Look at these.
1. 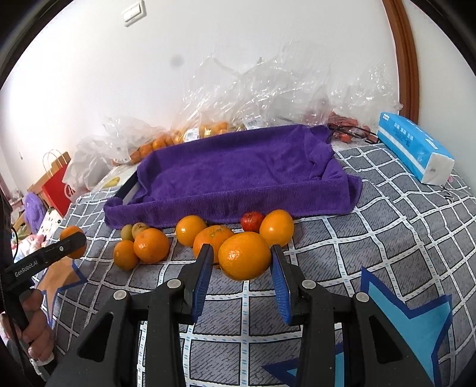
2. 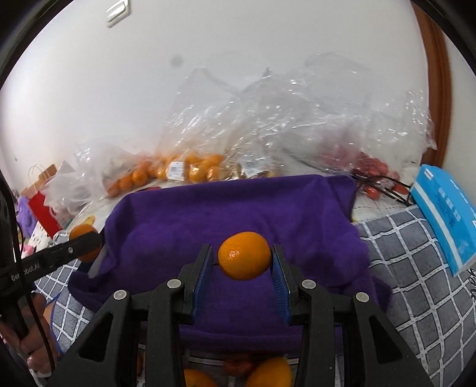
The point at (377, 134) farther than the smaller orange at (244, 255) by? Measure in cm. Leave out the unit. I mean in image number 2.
15.9
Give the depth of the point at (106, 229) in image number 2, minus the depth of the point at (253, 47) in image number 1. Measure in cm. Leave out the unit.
-13.0
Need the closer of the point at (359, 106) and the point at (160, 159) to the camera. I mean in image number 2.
point at (359, 106)
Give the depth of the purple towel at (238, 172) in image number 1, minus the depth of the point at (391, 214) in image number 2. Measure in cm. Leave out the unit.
9.1
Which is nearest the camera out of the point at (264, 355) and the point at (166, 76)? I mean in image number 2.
point at (264, 355)
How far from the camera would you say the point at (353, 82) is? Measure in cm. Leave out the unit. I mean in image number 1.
35.9
